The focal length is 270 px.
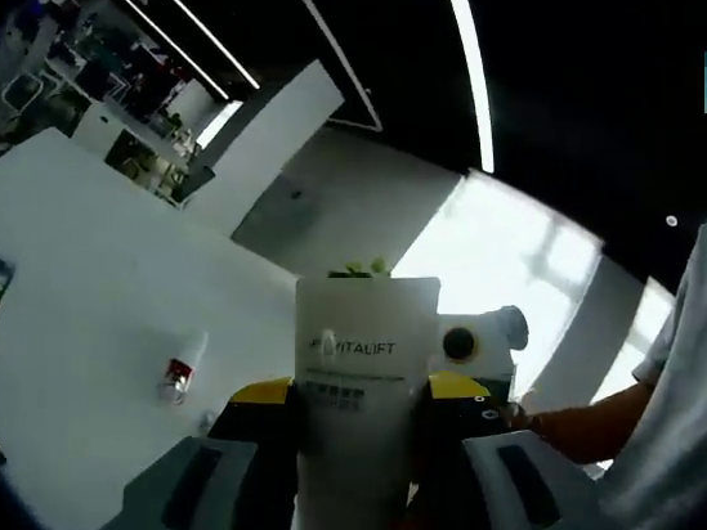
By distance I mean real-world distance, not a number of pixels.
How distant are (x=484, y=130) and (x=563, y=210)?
1273mm

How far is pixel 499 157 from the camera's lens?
2.452 meters

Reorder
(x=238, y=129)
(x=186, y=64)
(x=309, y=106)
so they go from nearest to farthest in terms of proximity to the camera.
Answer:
(x=238, y=129), (x=309, y=106), (x=186, y=64)

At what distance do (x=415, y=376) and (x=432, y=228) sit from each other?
2.770 metres

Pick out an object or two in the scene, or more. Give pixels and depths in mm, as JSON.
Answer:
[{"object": "small red-capped bottle", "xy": [180, 367], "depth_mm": 291}, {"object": "white tube", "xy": [365, 395], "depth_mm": 89}]

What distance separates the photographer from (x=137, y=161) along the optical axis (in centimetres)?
278.6

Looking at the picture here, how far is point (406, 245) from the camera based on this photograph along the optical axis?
8.956ft

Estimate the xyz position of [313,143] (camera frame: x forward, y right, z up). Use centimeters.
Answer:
(377.5, -60.8, 181.1)

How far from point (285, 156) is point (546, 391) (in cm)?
358.7

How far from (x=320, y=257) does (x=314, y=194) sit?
88.8cm

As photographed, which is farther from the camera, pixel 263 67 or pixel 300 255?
pixel 263 67

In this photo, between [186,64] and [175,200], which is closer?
[175,200]

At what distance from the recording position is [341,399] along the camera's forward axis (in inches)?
3.54

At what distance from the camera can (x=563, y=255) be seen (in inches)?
81.09

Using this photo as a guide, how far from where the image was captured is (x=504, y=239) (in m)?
2.375

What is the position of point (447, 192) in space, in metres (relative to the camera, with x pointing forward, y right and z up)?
(2.758, 1.015, 0.781)

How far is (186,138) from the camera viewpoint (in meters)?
3.876

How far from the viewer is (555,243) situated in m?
2.129
